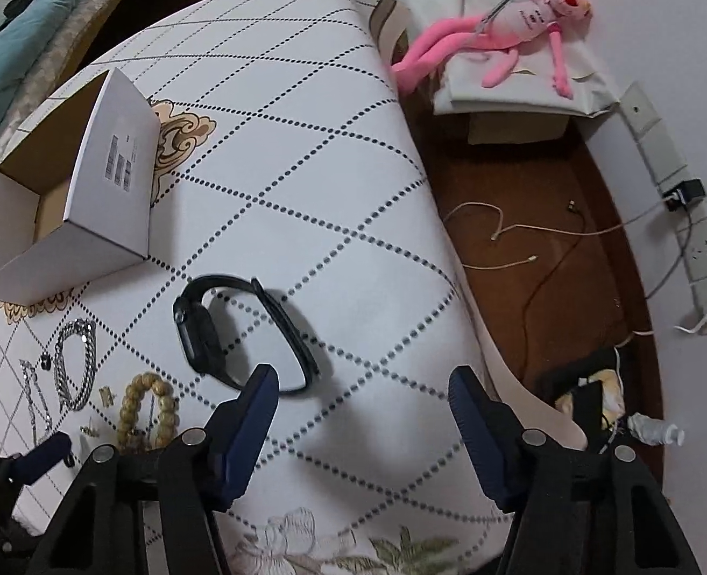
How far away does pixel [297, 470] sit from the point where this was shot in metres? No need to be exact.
~0.15 m
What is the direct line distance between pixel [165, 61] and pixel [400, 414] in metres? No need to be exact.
~0.35 m
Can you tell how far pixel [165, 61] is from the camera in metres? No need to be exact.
~0.23 m
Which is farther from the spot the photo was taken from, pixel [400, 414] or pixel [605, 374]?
pixel [605, 374]
